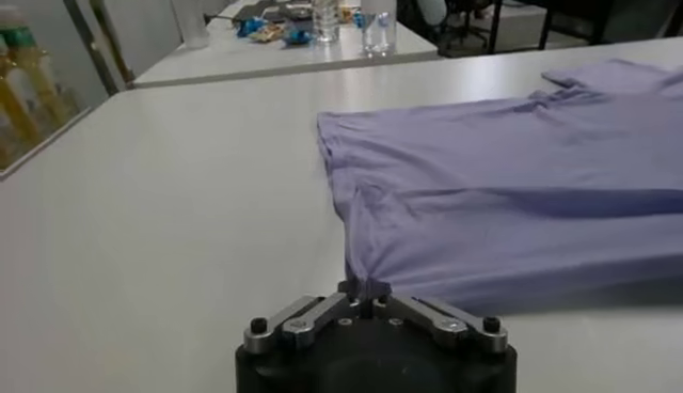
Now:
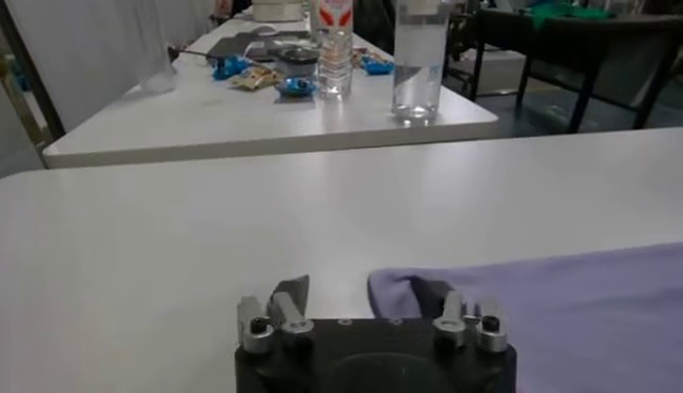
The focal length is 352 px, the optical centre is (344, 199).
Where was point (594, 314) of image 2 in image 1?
[423, 126]
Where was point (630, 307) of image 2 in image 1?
[444, 124]
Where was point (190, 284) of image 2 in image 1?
[225, 127]
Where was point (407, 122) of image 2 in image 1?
[370, 54]
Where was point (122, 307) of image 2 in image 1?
[194, 134]
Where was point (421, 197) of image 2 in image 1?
[359, 90]
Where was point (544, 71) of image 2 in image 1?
[565, 23]
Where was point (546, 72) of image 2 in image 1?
[567, 24]
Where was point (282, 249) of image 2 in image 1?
[273, 113]
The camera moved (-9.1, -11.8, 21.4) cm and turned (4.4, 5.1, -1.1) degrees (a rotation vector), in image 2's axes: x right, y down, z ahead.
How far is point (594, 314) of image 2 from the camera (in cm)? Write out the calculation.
Match in image 1: (423, 126)
Lens distortion: small
Without the rotation = (423, 126) rotated by (-4.4, -5.1, 1.1) degrees = (391, 156)
Disparity in x = 391 - 594 = -203 px
Pixels from centre = 391 - 344 = 47 px
Depth = (focal length * move right - pixels from centre * move ahead) / disparity = (352 * (-9.1) - 47 * 21.4) / (-203) = (-3203.2 - 1005.8) / (-203) = -4209 / (-203) = 20.7 cm
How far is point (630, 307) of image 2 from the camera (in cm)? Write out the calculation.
Match in image 1: (444, 124)
Lens distortion: small
Without the rotation = (444, 124) rotated by (-4.4, -5.1, 1.1) degrees = (411, 155)
Disparity in x = 411 - 630 = -219 px
Pixels from centre = 411 - 344 = 67 px
Depth = (focal length * move right - pixels from centre * move ahead) / disparity = (352 * (-9.1) - 67 * 21.4) / (-219) = (-3203.2 - 1433.8) / (-219) = -4637 / (-219) = 21.2 cm
